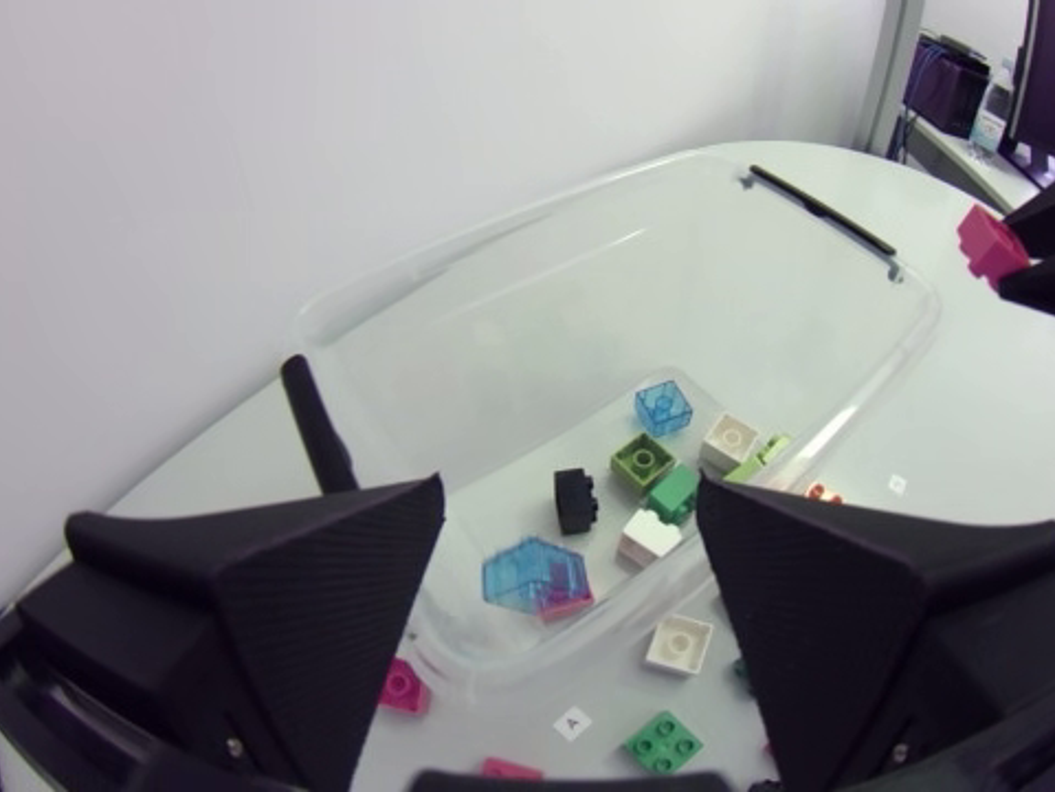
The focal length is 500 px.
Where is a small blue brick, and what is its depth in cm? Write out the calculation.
Position in the image: (660, 408)
Edge pixels: (637, 418), (689, 401)
Size in the image = √((689 − 637)² + (418 − 401)²) = 55 px
True size ≈ 4.1 cm
Distance from the camera = focal length × true size / size in the image = 500 × 4.1 / 55 = 37.3 cm
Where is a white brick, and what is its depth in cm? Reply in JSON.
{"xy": [651, 535], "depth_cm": 27.9}
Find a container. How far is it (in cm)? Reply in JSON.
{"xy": [809, 262], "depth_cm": 27.2}
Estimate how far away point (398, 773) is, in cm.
20.3
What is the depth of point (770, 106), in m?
0.846
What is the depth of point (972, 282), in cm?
50.0
